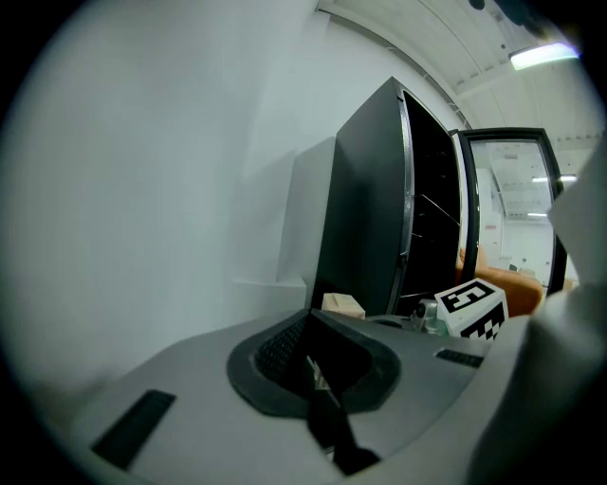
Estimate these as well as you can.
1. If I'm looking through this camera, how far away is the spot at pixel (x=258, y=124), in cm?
40.3 centimeters.
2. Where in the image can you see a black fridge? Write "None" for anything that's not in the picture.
(x=379, y=209)
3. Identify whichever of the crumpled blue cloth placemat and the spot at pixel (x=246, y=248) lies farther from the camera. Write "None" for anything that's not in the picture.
None
